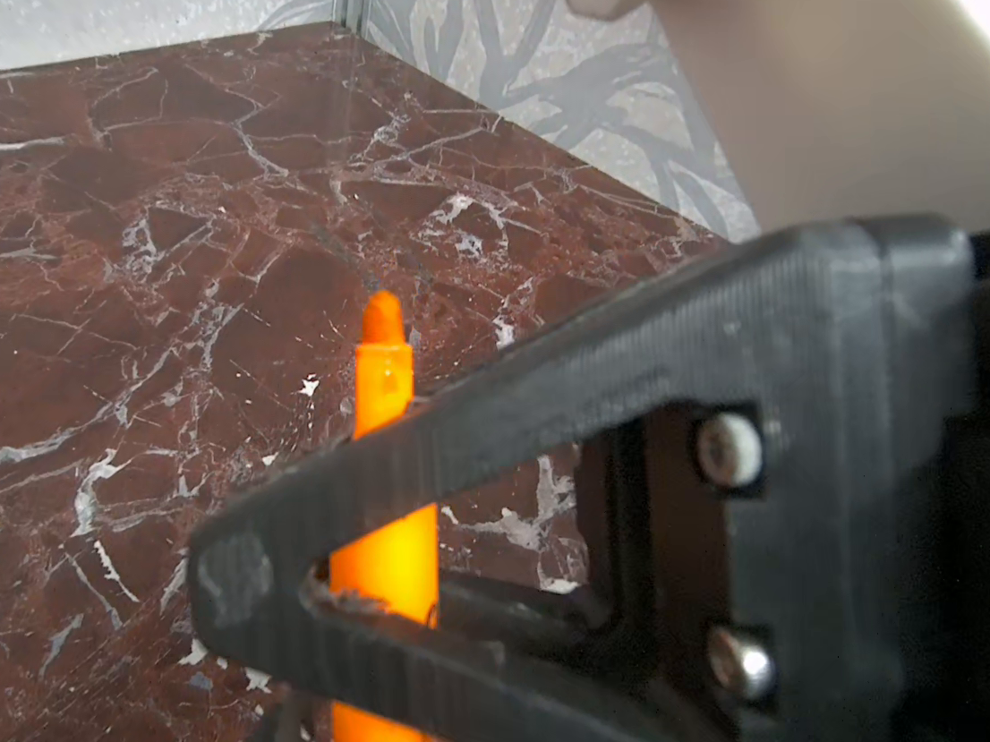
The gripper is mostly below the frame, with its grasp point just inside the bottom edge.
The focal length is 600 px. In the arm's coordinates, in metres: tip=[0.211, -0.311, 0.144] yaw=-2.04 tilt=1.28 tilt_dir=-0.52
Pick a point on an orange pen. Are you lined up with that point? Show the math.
Orange pen: at (386, 567)
Going straight down, the gripper lands at: (405, 740)
Error right in the picture ~ -0.008 m
Error up in the picture ~ 0.011 m
Picture right, in the arm's axes = (cos(yaw), sin(yaw)) = (cos(-2.04), sin(-2.04)) = (-0.452, -0.892)
Picture up, in the arm's axes = (-sin(yaw), cos(yaw)) = (0.892, -0.452)
Move = error right * picture right + error up * picture up = -0.008 * (-0.452, -0.892) + 0.011 * (0.892, -0.452) = (0.013, 0.002) m
Target = tip + move = (0.211, -0.311) + (0.013, 0.002) = (0.224, -0.309) m
Distance to move = sqrt(0.013**2 + 0.002**2) = 0.013 m
Lined up (within 0.02 m)? 0.013 < 0.02, so yes
